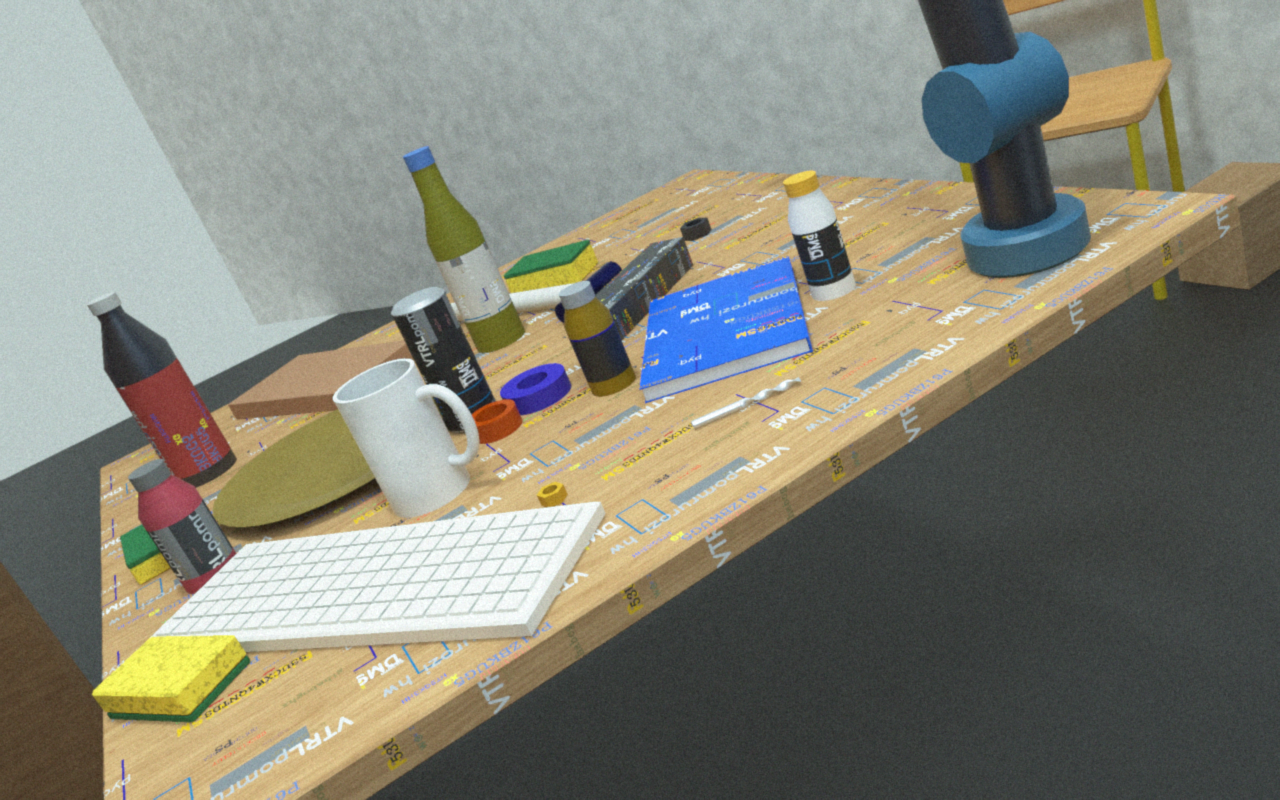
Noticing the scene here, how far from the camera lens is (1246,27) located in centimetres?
268.9

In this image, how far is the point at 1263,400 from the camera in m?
1.99

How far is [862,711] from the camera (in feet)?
5.42

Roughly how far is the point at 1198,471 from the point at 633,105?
2470 millimetres

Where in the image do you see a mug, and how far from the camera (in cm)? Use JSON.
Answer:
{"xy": [407, 436], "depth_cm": 84.4}

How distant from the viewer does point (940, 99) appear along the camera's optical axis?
32.94 inches

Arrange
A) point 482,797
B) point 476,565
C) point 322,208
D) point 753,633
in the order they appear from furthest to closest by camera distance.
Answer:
point 322,208, point 753,633, point 482,797, point 476,565

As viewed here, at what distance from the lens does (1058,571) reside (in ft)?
5.82

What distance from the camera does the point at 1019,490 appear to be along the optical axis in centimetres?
201.2

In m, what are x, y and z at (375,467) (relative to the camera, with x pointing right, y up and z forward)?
(-0.217, -0.055, 0.859)

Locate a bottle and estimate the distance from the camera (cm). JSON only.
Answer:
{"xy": [595, 341], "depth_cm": 93.0}

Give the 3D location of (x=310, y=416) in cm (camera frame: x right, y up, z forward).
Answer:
(-38.3, -1.9, 121.5)

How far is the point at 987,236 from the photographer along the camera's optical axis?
870mm

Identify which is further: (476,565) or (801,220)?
(801,220)

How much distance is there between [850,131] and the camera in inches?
133.85

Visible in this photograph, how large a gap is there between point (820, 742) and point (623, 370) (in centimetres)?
92.7

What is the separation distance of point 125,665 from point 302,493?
264mm

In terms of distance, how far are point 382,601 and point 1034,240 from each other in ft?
1.89

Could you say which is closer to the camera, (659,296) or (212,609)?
(212,609)
